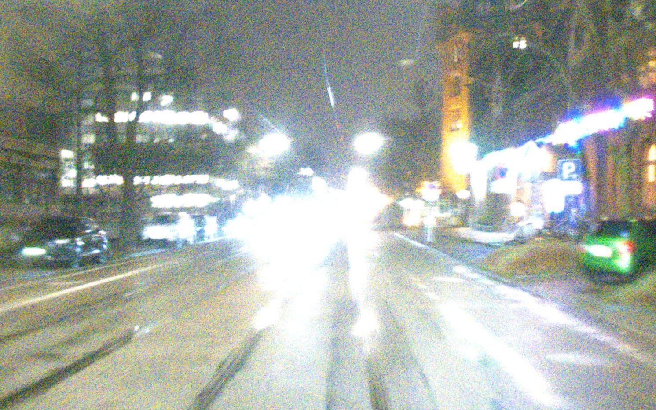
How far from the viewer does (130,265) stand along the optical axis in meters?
24.9

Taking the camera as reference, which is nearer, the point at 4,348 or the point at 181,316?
the point at 4,348

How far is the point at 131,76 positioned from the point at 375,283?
51.7 ft

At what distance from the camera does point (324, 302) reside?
13232 millimetres

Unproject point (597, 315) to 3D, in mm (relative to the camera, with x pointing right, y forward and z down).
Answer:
(4561, 11795, 1786)

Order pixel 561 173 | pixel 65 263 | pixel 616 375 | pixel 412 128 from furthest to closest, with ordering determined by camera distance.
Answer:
pixel 412 128, pixel 65 263, pixel 561 173, pixel 616 375

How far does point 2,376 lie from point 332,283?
33.8ft

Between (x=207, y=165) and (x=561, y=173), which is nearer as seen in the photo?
(x=561, y=173)

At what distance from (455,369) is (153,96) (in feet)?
81.7

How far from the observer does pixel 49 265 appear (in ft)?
70.4

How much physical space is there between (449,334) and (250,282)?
27.7 ft

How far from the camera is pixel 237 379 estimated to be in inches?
285

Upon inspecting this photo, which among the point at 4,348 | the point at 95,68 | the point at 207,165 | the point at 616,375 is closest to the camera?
the point at 616,375

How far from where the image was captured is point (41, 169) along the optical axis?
172 feet

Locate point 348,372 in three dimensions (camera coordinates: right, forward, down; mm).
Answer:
(217, 7351, 1653)

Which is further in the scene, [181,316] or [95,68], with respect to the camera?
[95,68]

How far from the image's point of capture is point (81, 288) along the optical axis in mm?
15820

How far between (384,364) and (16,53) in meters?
48.7

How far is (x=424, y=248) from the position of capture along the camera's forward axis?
40.1 metres

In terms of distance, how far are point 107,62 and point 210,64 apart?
4.78m

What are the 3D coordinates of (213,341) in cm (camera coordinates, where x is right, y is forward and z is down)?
(-145, 908, 165)

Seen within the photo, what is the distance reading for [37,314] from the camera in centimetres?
1190

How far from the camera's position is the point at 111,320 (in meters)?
10.9
